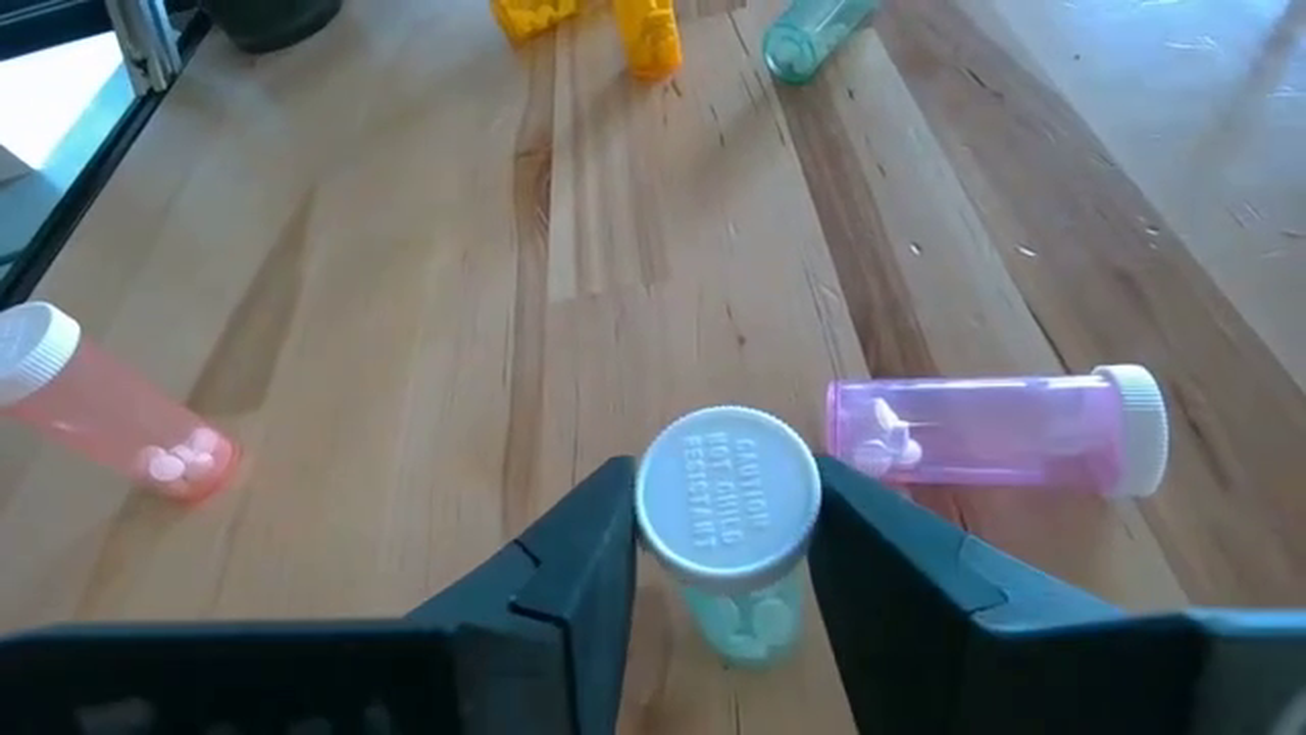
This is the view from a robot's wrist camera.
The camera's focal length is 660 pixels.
[request] In a left-to-right scan of the image, is the magenta pink bottle near x=74, y=395 met before or after the midpoint? Answer in JSON.
[reply] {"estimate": "before"}
[request] If the camera's view of one object were obstructed by the other after lining them up, which would be doing the obstructing, the cap near x=727, y=482 or the orange bottle near x=649, y=39? Answer in JSON.
[reply] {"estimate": "the cap"}
[request] Sorting the orange bottle near x=649, y=39 and the magenta pink bottle near x=74, y=395 by pixel x in ascending order, which comes first, the magenta pink bottle near x=74, y=395 or the orange bottle near x=649, y=39? Answer in JSON.
[reply] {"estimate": "the magenta pink bottle"}
